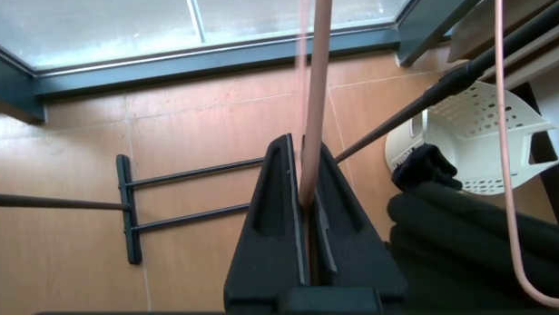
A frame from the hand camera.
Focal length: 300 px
What's the depth to point 128,222 (inches)? Format: JSON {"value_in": 41.2}
Who's closer to the camera, point 217,302 or point 428,80? Format: JSON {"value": "point 217,302"}
depth of point 143,54
Answer in inches. Format: JSON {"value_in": 46.0}
Say whether point 530,123 sits closer to the lens than point 117,71 does. Format: JSON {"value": true}
